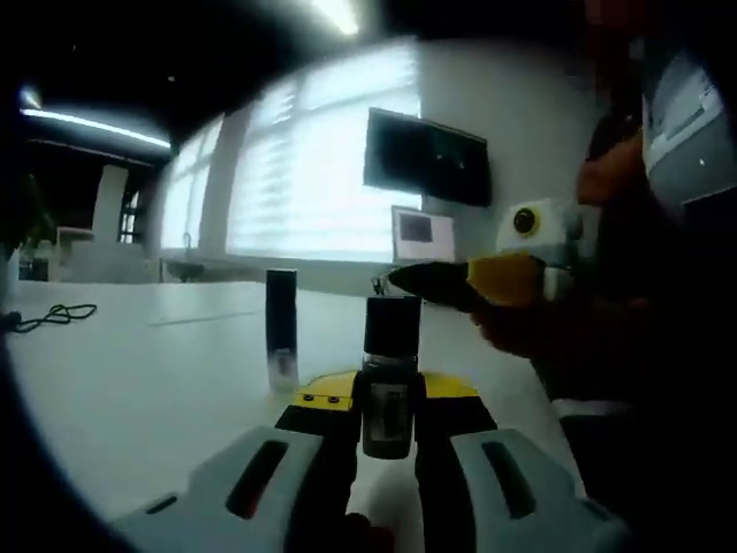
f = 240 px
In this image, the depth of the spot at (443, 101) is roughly 1207 millimeters.
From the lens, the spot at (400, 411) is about 94 millimeters away.
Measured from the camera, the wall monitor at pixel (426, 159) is 973 millimeters away.
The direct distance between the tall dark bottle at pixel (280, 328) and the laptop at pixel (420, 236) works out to 923 millimeters.
